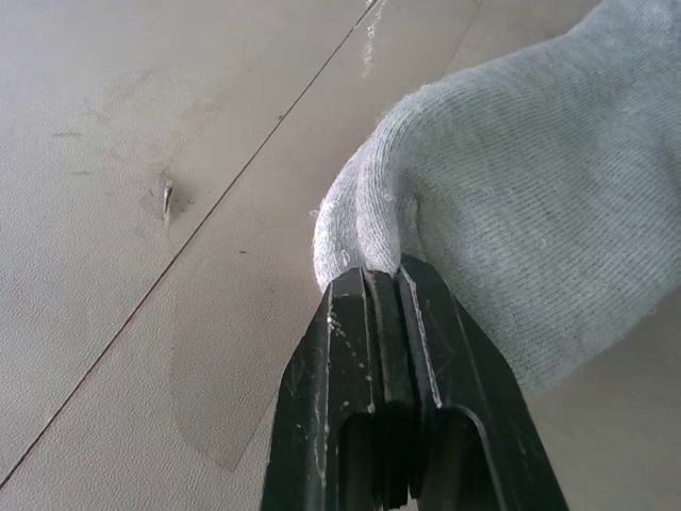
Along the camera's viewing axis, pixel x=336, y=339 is 6.4 cm out.
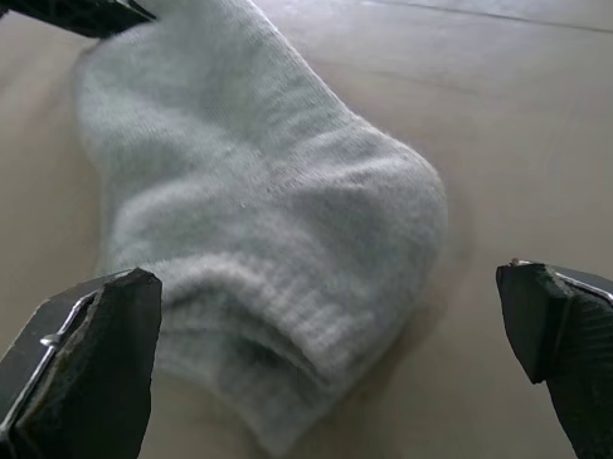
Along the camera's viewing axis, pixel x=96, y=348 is 6.7 cm out.
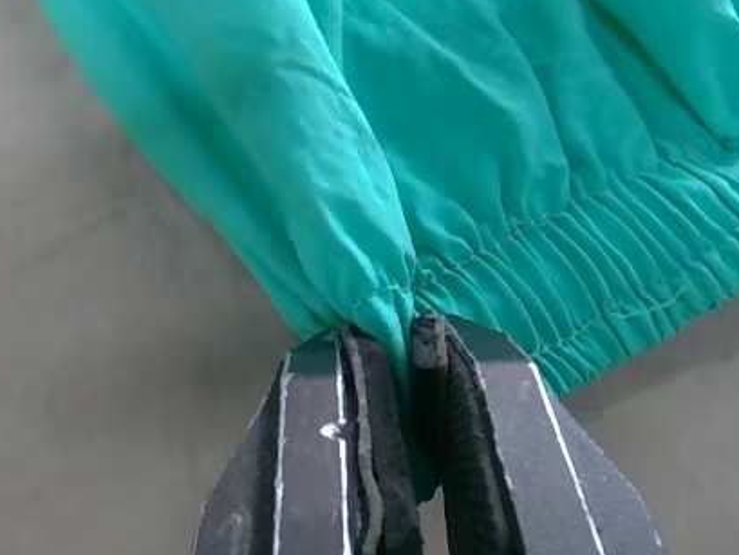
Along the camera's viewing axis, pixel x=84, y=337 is 11.2 cm out.
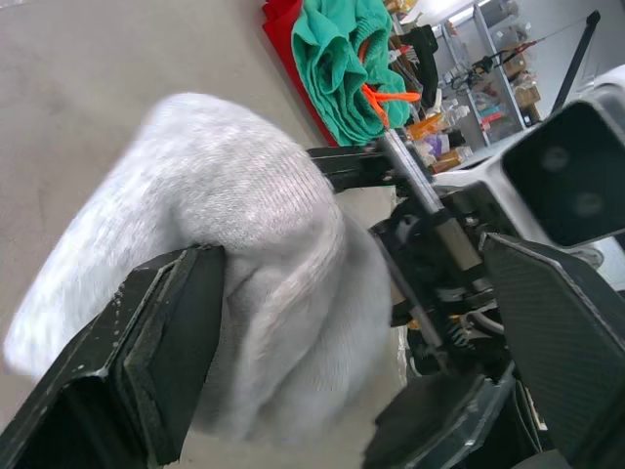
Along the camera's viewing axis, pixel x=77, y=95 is 13.6 cm out.
